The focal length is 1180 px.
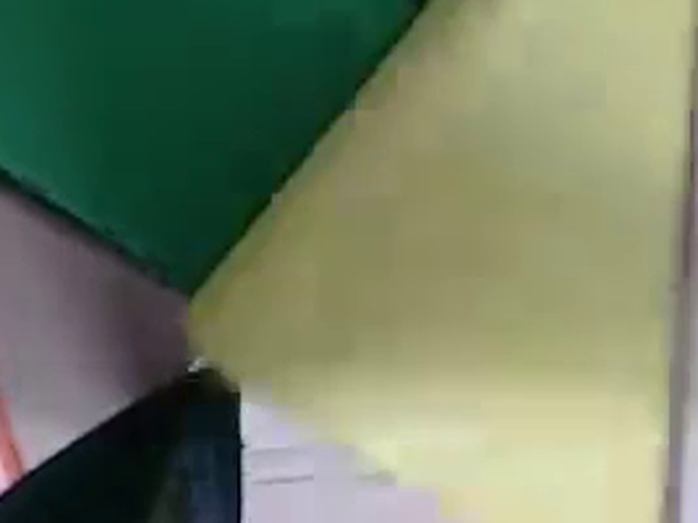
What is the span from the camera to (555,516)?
135 mm

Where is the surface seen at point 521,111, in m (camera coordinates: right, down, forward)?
(0.016, -0.014, 0.113)

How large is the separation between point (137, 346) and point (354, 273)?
0.03 m

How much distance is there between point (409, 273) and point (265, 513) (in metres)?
0.04

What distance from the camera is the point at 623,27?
11.3 cm

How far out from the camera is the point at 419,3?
4.37 inches

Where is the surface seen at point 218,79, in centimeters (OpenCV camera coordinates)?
(-1.2, -1.7, 11.0)

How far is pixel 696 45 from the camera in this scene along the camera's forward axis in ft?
0.38

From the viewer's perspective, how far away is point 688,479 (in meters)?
0.14

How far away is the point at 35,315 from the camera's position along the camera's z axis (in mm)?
122

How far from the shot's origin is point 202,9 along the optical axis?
107 millimetres

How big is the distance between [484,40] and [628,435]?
50 mm

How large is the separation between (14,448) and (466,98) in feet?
0.21

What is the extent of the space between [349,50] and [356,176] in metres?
0.01

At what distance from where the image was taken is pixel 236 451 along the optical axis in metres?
0.12

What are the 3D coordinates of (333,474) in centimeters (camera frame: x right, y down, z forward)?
(-0.2, 2.5, 13.6)

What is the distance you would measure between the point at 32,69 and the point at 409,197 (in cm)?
3.7

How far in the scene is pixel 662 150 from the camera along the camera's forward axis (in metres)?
0.12
